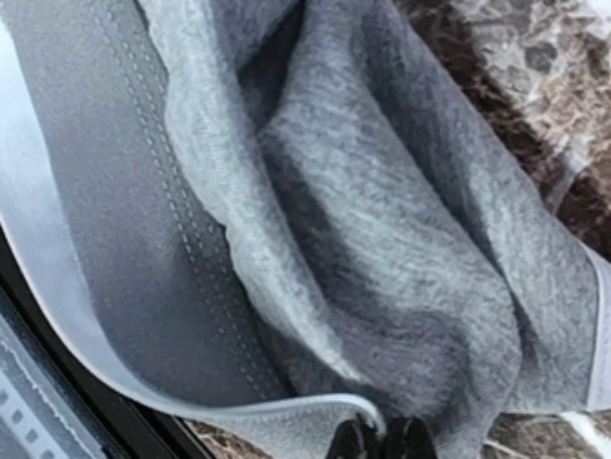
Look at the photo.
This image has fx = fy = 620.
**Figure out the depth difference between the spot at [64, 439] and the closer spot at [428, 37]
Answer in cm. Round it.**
13 centimeters

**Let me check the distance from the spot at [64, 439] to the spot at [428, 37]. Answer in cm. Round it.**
22 centimeters

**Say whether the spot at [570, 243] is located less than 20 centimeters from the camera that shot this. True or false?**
true

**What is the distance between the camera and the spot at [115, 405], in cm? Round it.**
21 centimeters

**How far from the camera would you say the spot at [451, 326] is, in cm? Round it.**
10 centimeters

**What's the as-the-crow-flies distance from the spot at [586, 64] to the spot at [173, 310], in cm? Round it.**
9 centimeters

